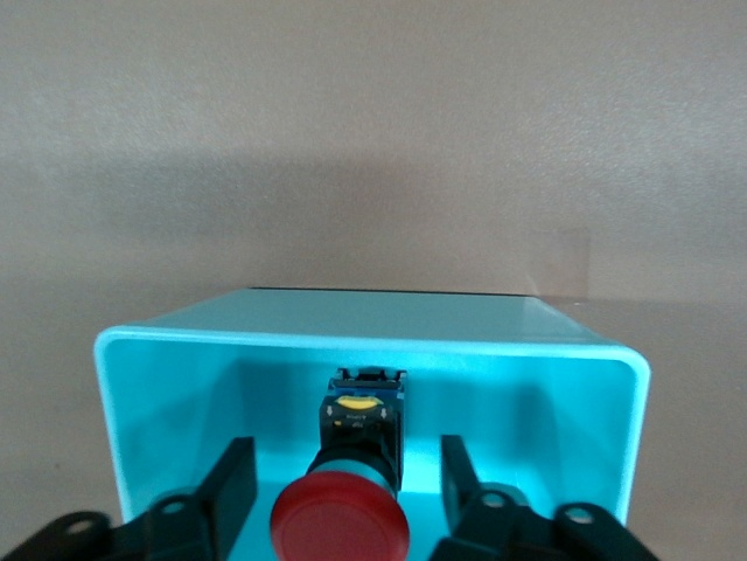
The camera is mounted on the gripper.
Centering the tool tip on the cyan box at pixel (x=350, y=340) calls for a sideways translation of 4 millimeters to the right.
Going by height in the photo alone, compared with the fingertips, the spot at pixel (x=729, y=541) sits lower.
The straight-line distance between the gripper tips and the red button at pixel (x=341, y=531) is 49 millimeters.
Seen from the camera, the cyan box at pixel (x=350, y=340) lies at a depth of 116 millimeters.
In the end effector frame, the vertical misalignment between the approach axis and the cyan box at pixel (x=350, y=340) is 52 millimeters up.
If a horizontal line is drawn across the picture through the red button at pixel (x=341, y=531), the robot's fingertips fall above it.
